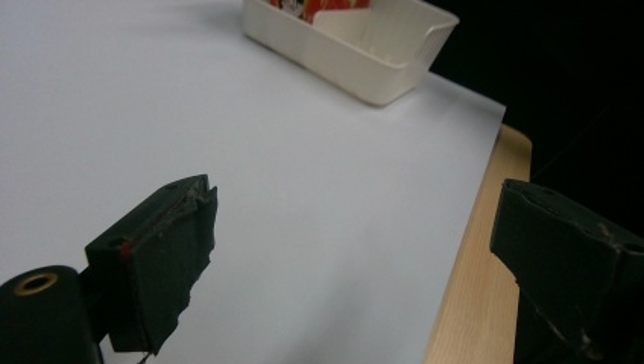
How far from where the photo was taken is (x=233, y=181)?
0.221m

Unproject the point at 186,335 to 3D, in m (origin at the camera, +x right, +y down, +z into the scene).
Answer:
(-0.059, 0.068, 0.143)

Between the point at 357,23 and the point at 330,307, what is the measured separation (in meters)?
0.372

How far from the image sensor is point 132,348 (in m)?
0.064

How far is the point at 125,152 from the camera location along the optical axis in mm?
214

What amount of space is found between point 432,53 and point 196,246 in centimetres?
37.1

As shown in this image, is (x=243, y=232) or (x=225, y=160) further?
(x=225, y=160)

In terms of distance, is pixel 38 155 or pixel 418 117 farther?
pixel 418 117

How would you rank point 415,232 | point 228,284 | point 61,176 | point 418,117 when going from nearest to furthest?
point 228,284, point 61,176, point 415,232, point 418,117

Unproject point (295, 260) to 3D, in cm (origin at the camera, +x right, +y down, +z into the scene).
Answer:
(-1.4, 4.5, 18.8)

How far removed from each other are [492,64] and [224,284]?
48.4 centimetres

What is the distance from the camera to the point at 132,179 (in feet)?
0.651

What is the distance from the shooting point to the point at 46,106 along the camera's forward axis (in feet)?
0.741

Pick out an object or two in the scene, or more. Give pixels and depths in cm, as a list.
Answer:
- tray (357, 61): 33.6 cm

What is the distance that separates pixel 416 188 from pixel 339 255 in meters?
0.106

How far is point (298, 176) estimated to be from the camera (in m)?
0.242

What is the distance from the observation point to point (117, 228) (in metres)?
0.066

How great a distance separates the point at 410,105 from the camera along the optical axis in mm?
392
